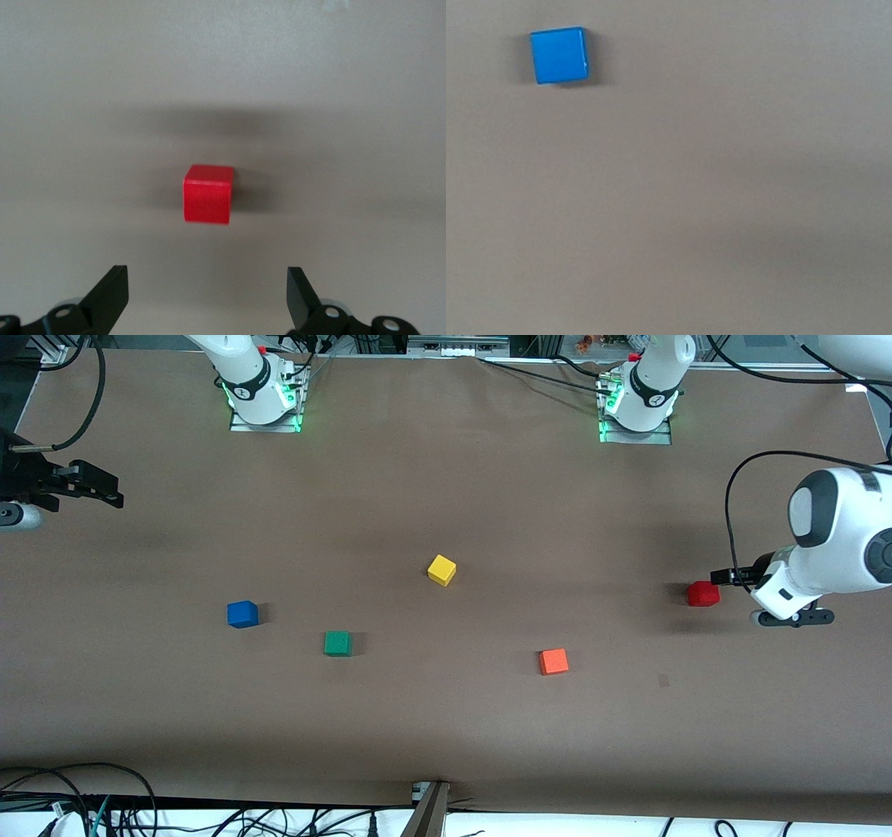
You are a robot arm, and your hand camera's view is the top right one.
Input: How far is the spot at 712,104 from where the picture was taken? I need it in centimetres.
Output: 59 cm
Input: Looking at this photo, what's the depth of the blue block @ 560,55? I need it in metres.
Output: 0.51 m
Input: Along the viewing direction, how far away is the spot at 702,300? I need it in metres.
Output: 0.65 m
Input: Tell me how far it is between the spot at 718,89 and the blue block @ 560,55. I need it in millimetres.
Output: 172 mm
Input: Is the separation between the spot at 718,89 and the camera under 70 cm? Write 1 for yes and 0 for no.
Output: 1
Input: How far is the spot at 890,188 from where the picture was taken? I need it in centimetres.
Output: 63 cm
